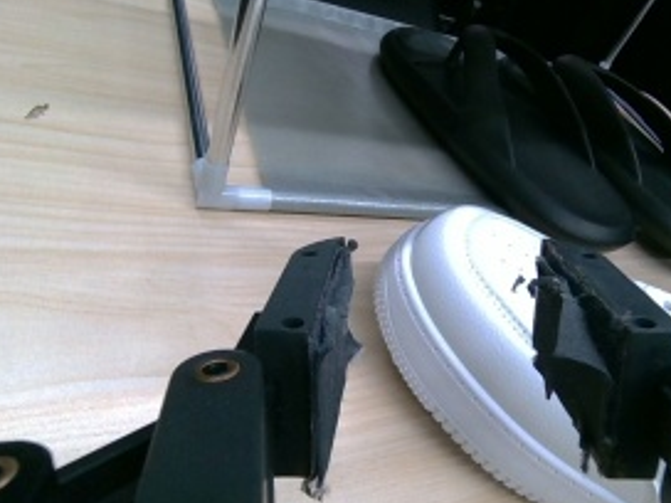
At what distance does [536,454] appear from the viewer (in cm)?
18.1

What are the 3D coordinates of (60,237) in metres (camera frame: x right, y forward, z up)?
(-0.109, 0.226, 0.005)

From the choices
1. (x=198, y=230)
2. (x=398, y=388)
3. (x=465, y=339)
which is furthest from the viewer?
(x=198, y=230)

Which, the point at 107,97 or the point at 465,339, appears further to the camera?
the point at 107,97

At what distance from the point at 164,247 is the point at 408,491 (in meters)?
0.141

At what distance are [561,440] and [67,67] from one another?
30.4 centimetres

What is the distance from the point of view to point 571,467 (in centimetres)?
17.8

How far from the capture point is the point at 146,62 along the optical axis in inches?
13.05

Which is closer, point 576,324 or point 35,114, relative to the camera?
point 576,324

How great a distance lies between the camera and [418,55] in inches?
16.56

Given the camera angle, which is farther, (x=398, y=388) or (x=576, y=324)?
(x=398, y=388)

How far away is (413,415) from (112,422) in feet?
0.361

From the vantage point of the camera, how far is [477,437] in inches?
7.56

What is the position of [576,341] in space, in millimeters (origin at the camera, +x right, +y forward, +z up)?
(38, 81, -14)

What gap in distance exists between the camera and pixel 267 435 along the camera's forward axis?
6.4cm

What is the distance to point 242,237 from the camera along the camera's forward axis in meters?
0.257

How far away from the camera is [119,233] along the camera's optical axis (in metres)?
0.236

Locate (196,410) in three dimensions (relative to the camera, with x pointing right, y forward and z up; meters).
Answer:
(-0.016, 0.065, -0.019)

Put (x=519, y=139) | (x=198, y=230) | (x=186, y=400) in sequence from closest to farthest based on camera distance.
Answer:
1. (x=186, y=400)
2. (x=198, y=230)
3. (x=519, y=139)

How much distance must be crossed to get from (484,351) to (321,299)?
4.70 inches

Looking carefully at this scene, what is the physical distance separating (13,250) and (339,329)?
0.576ft

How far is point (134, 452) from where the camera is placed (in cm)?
6.8
